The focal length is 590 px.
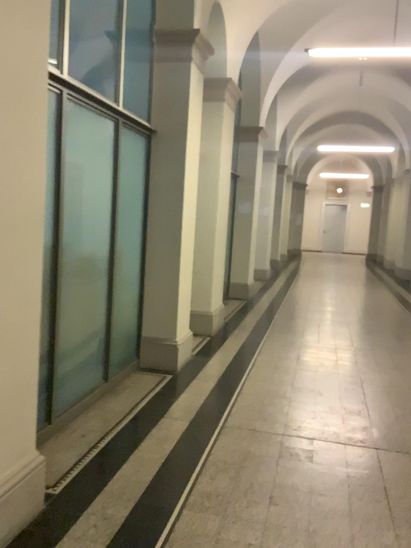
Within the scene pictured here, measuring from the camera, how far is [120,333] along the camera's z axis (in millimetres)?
4913

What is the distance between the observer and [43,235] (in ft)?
10.9

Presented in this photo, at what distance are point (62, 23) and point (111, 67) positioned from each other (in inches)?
36.0

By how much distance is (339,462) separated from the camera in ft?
11.7

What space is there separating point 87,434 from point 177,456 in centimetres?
62

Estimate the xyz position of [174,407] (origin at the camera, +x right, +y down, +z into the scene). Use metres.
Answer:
(-0.23, 0.98, 4.33)

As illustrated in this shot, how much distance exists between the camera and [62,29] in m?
3.38

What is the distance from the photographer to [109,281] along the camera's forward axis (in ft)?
14.9

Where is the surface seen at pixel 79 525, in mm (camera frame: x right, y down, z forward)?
(-575, 1141, 2658)

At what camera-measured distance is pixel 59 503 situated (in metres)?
2.84

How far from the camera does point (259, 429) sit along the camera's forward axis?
3.99m

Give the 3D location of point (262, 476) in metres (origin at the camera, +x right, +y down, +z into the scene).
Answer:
(0.32, 1.13, 3.30)

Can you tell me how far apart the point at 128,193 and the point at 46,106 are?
1.48m

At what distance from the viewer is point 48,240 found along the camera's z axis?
11.1ft

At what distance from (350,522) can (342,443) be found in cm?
102

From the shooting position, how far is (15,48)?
90.6 inches

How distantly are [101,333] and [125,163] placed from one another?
1325 mm
